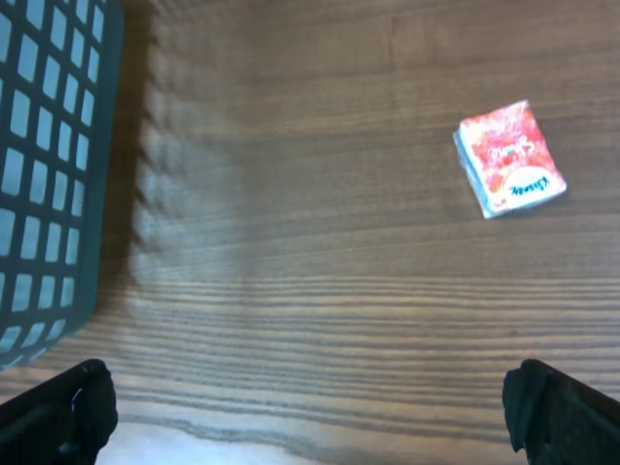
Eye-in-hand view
<question>Range to the spot at pixel x=96, y=61? Roughly is fine.</question>
<answer>Estimated at 0.34 m.</answer>
<question>How far apart, point to point, are the spot at pixel x=76, y=292 and the spot at pixel x=299, y=129? Roughly is fine.</question>
<answer>Looks like 0.22 m.</answer>
<question>What distance separates the spot at pixel x=398, y=406 from the camera? Roughly is fine.</question>
<answer>Roughly 0.31 m from the viewpoint.</answer>
<question>How far does the camera sit from the spot at pixel x=76, y=292? Roughly is fine.</question>
<answer>Somewhere near 0.32 m.</answer>
